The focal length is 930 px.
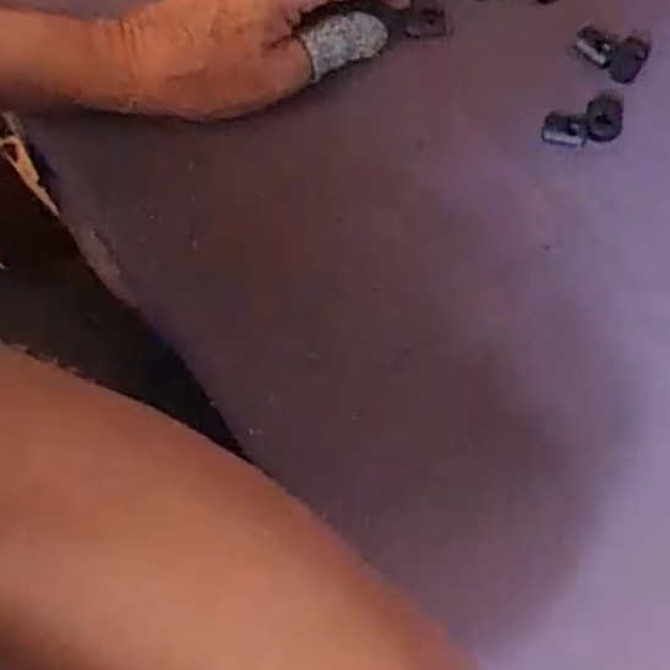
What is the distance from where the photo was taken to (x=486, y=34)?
44.2 centimetres

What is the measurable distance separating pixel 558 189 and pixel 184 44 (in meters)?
0.177

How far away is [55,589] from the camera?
0.721ft

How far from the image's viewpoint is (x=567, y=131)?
16.46 inches

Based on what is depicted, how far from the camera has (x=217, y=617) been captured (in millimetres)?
220

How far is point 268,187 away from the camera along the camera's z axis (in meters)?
0.417

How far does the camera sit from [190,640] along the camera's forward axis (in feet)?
0.718

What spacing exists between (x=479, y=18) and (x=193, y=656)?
33.9 centimetres

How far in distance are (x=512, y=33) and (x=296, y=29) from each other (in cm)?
11.2

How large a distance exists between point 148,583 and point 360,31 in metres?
0.289

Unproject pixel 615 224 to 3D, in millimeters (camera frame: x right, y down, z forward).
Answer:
(128, -50, 410)

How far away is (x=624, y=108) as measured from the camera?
43.0cm

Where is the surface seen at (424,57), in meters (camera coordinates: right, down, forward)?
(0.044, -0.135, 0.441)

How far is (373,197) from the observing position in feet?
1.362

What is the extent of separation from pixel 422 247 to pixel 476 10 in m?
0.131

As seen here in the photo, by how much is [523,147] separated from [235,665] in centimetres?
28.0

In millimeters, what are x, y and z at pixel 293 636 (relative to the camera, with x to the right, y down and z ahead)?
(-9, 69, 221)

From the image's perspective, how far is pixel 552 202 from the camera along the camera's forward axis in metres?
0.413
